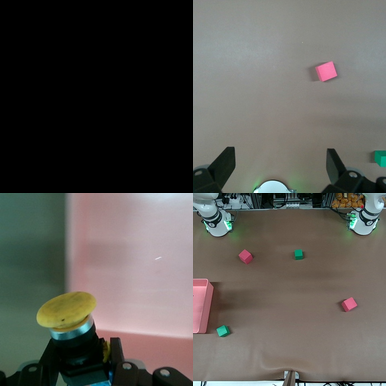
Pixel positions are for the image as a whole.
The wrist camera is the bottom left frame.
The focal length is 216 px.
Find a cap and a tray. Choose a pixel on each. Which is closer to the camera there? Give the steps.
Cap: pixel (66, 309), depth ≈ 13.5 cm
Tray: pixel (153, 263), depth ≈ 33.6 cm
Compare the depths: 13.5 < 33.6
Answer: cap
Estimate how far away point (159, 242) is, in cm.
32.1
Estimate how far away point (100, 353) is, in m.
0.14
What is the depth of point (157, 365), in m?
0.34
